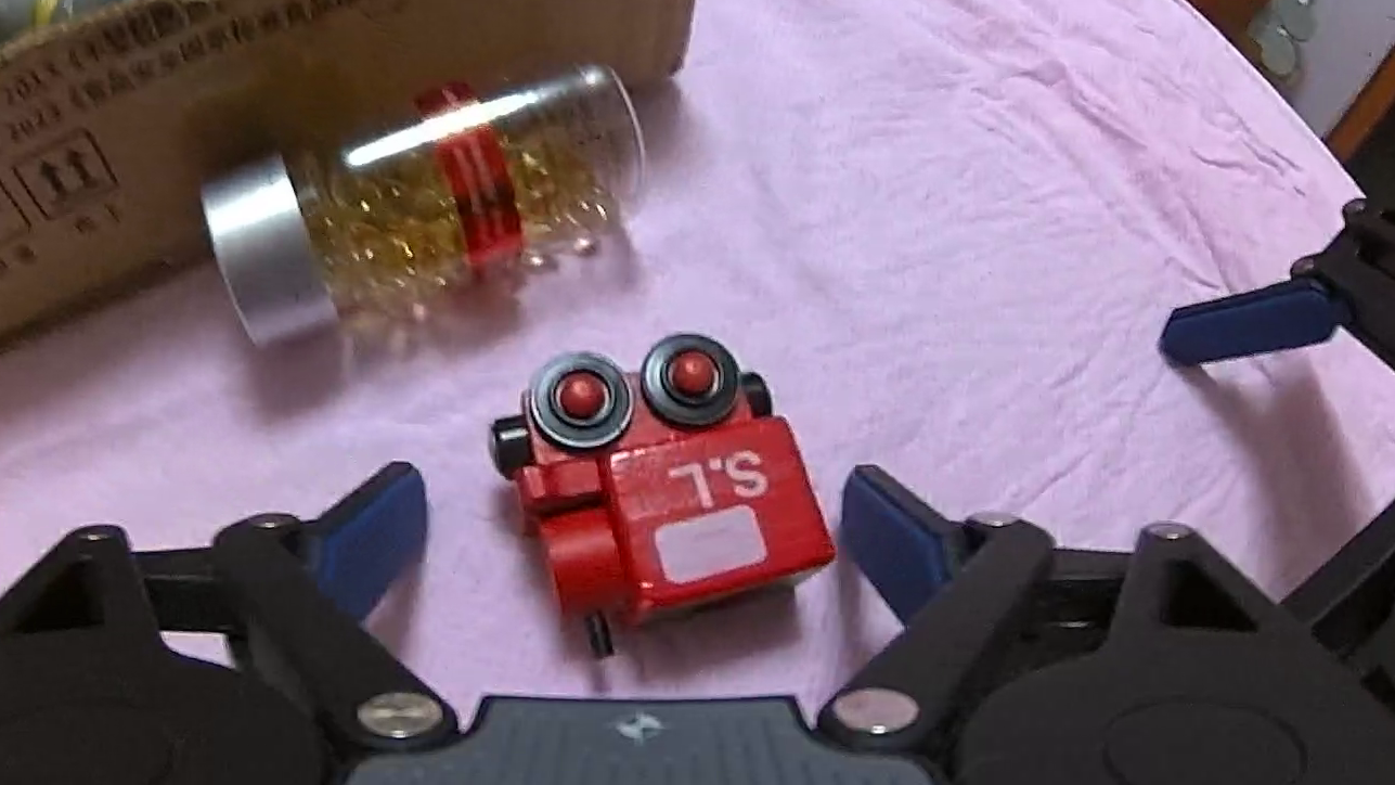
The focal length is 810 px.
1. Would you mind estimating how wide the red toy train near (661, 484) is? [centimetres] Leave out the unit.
4.8
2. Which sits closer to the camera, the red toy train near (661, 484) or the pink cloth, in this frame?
red toy train
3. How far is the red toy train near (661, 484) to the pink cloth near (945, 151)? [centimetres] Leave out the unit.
14.7
